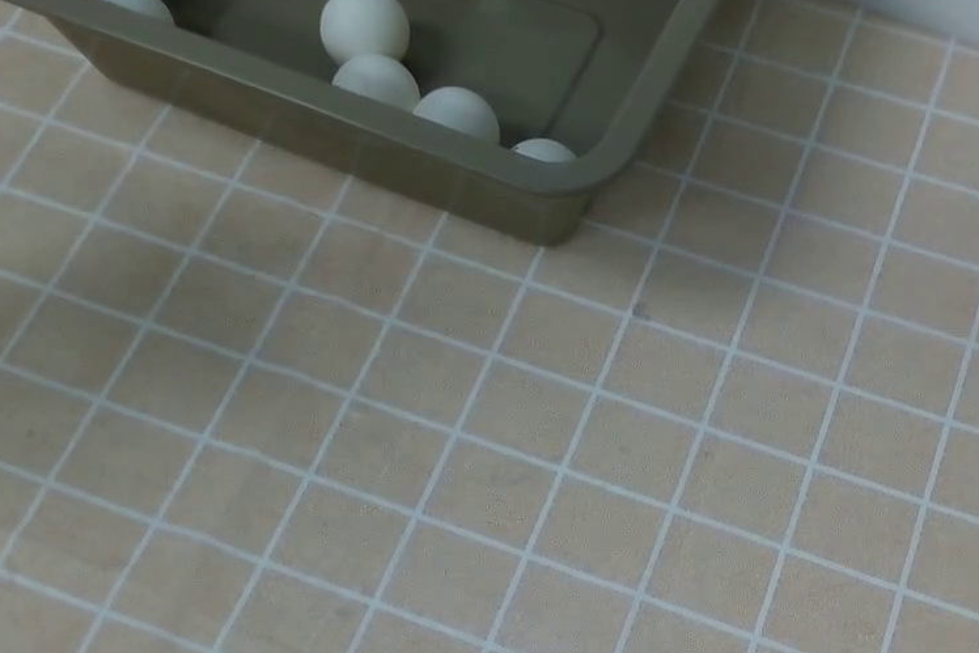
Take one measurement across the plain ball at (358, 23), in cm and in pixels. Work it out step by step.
True span ≈ 4.0 cm
Edge pixels: (319, 27), (406, 19)
Apparent span = sqrt((406 - 319)^2 + (27 - 19)^2) = 87 px
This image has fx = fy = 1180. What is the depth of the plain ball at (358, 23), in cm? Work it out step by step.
Depth = focal length * true span / apparent span = 1180 * 4.0 / 87 = 54.3 cm
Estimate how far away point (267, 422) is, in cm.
49.6
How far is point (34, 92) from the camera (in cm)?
56.1
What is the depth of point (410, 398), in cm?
50.1
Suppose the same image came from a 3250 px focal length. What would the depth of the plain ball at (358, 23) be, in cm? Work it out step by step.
Depth = focal length * true span / apparent span = 3250 * 4.0 / 87 = 149.4 cm
